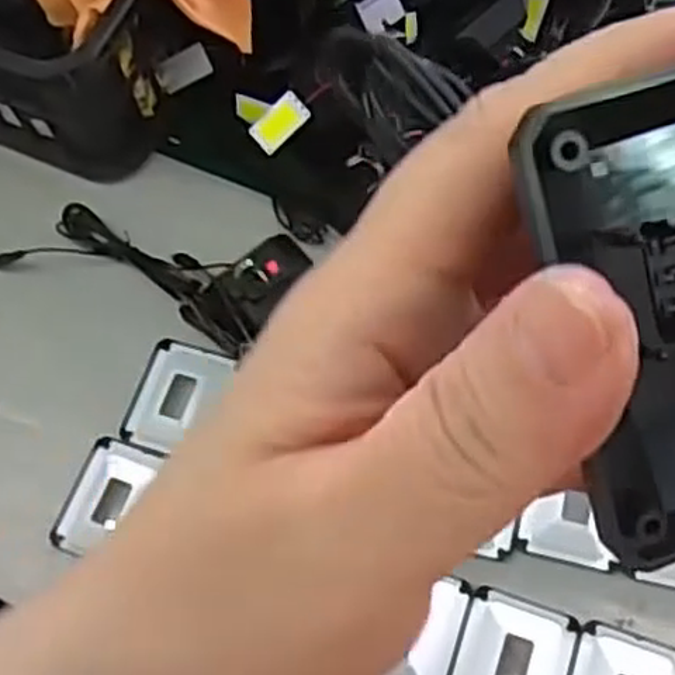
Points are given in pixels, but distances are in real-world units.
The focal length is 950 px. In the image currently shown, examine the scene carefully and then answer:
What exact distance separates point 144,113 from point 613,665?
522 millimetres

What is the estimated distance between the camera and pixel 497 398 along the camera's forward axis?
0.115 m

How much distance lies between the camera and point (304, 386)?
0.137 metres

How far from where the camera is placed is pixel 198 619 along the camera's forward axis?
0.443 ft

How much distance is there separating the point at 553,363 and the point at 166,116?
2.316 feet

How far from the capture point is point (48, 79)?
65.0 centimetres

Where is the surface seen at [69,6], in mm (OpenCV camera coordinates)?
(-187, -232, 662)

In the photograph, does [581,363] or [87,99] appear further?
[87,99]

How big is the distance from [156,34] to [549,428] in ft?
2.312

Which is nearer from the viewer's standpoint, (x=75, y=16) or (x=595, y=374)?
(x=595, y=374)

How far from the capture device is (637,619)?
1.960ft

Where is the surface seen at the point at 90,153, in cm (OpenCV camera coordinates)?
(-19.2, -14.3, 74.2)

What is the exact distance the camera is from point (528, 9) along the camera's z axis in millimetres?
754

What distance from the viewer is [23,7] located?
702 mm

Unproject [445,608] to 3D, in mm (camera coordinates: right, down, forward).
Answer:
(68, 170, 604)

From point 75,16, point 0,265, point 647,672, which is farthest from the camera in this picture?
point 0,265

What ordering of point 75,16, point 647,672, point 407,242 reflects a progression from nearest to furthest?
point 407,242 < point 647,672 < point 75,16

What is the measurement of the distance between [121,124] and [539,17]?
0.350 metres

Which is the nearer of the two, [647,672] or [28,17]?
[647,672]

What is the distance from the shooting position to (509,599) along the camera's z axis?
0.604 m

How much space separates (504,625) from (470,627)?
0.021 meters

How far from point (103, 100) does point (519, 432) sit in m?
0.651

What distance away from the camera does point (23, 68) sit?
66.1 cm
